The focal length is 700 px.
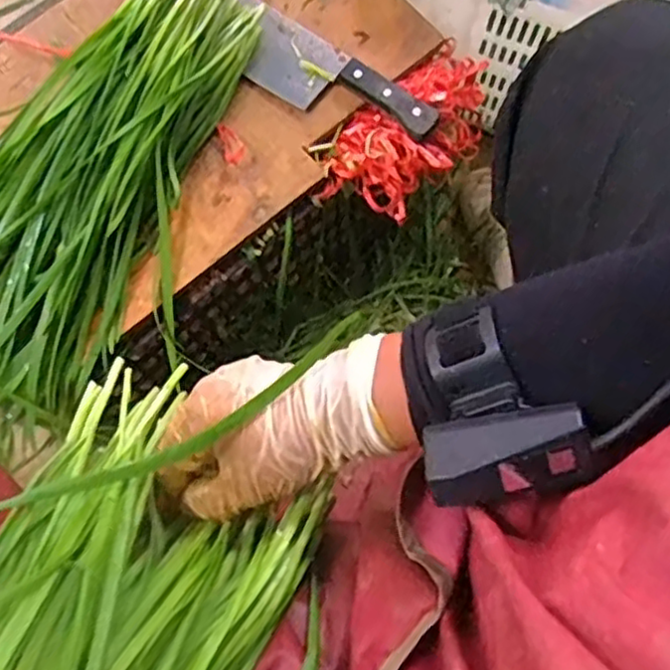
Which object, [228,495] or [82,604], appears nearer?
[82,604]

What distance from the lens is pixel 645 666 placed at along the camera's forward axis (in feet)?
0.691

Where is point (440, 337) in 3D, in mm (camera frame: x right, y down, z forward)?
(51, 1, 341)

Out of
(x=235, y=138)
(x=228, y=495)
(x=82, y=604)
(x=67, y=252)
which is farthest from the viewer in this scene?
(x=235, y=138)

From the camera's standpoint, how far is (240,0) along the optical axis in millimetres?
645

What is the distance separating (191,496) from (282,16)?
18.44 inches

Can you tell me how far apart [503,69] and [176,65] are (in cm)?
39.1

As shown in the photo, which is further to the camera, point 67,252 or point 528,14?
point 528,14

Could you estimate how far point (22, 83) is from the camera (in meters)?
0.640

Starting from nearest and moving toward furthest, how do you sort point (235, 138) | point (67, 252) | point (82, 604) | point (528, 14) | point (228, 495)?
1. point (82, 604)
2. point (228, 495)
3. point (67, 252)
4. point (235, 138)
5. point (528, 14)

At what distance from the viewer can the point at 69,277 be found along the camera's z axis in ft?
1.856

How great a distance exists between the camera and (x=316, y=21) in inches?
25.90

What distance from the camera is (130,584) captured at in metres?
0.360

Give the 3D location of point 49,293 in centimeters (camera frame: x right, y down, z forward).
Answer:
(-23.2, -3.3, 56.2)

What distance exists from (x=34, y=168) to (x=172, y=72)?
0.138 m

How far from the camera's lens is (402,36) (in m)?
0.648

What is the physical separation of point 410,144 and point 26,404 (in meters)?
0.385

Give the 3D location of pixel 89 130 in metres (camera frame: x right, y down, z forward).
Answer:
(-0.199, -0.166, 0.560)

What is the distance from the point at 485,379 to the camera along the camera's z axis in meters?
0.330

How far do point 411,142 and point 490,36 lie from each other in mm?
230

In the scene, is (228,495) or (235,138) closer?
(228,495)

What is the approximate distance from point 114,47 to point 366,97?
0.220m

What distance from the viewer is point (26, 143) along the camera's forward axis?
567mm
